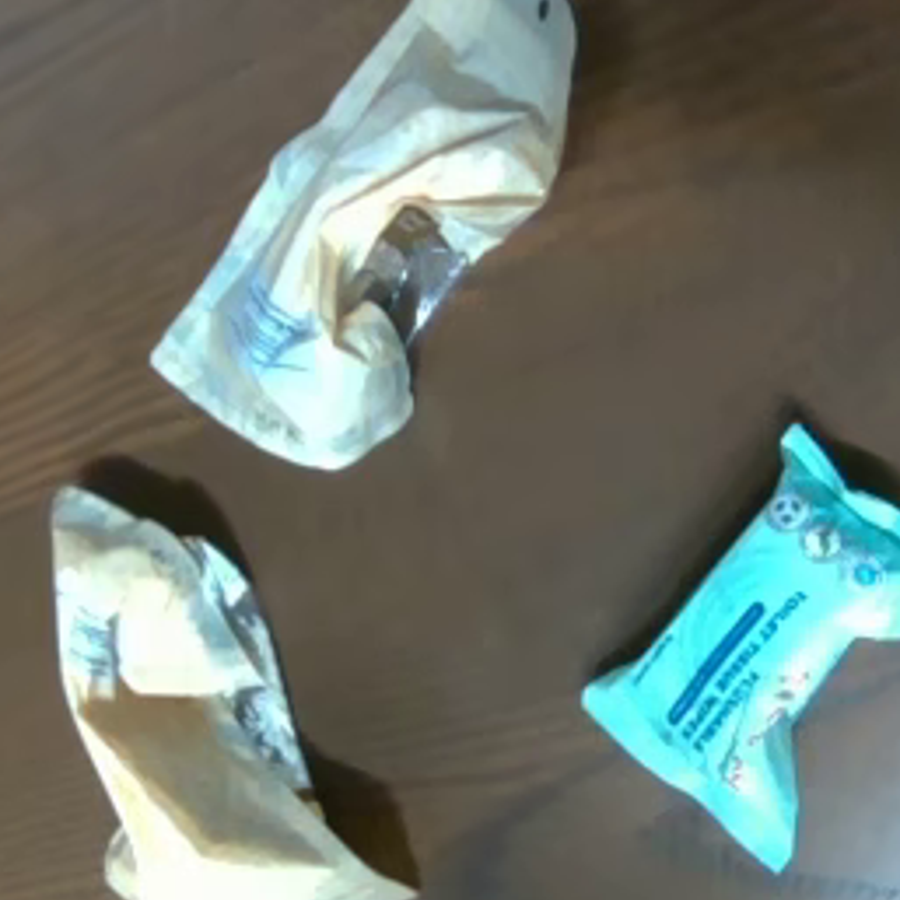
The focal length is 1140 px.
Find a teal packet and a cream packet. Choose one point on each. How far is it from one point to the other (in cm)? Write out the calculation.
Teal packet: at (835, 576), depth ~ 34.4 cm
Cream packet: at (428, 148), depth ~ 40.2 cm
Offset across the image ~ 19.0 cm
Depth offset = 40.2 - 34.4 = 5.8 cm
Straight-line distance = sqrt(offset across the image**2 + depth offset**2) = sqrt(19.0**2 + 5.8**2) = 19.9 cm
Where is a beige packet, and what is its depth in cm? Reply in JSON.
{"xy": [225, 856], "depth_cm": 42.8}
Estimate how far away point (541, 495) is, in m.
0.43
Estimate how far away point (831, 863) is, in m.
0.39
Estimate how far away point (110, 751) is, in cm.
44.3
